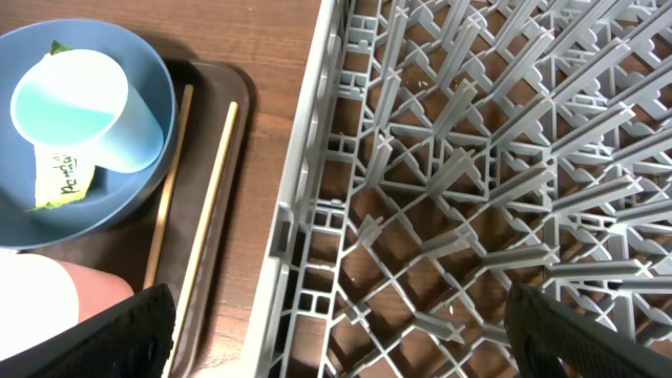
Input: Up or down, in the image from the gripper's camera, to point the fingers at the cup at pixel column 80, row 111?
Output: Up.
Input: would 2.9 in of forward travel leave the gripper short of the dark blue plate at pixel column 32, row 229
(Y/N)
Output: Y.
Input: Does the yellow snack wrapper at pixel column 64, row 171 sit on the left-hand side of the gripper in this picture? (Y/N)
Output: Y.
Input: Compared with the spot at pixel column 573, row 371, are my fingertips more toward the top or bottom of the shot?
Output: Top.
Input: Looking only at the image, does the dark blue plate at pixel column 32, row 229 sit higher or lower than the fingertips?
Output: Higher.
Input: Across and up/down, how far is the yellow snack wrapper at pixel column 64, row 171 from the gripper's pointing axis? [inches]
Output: Left: 9.2 in / down: 1.5 in.
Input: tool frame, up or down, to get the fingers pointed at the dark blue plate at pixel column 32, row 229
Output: Down.
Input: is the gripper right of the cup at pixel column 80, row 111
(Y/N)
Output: Y.
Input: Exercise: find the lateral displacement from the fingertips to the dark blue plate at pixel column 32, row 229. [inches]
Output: Left: 9.6 in.
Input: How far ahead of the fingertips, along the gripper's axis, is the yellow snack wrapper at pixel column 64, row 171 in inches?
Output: About 7.7 in.
